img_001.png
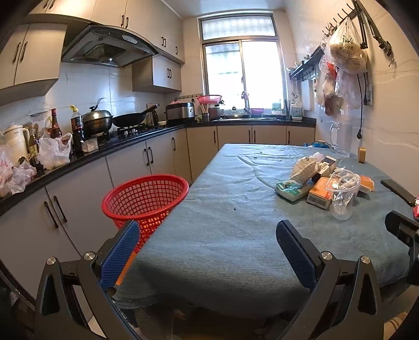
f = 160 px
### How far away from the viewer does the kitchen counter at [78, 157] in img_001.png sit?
1.9 feet

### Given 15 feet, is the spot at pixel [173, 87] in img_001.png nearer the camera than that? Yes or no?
Yes

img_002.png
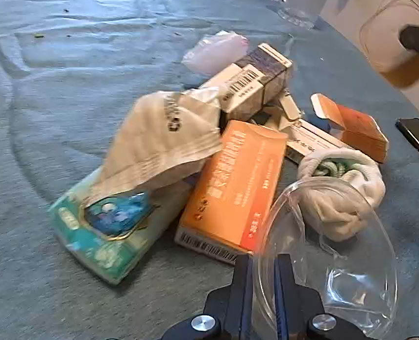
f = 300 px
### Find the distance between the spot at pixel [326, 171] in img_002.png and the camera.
0.6 feet

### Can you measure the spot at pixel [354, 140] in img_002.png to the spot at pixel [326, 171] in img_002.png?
0.3 feet

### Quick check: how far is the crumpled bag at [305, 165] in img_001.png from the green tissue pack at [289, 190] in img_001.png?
0.2 feet

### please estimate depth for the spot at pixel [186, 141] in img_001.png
5.9 feet

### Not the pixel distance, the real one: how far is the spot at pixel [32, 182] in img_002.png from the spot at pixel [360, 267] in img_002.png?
0.7 feet

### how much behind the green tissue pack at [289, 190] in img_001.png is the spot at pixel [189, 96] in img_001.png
6.1 feet

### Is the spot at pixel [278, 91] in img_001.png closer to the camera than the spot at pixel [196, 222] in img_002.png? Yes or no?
No

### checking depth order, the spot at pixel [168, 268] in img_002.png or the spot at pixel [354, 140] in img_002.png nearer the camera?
The spot at pixel [168, 268] in img_002.png

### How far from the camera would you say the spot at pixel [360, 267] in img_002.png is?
0.6 feet

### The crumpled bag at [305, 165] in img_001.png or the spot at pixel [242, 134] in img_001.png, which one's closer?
The crumpled bag at [305, 165] in img_001.png

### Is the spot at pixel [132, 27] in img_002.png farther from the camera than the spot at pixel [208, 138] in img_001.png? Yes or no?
No

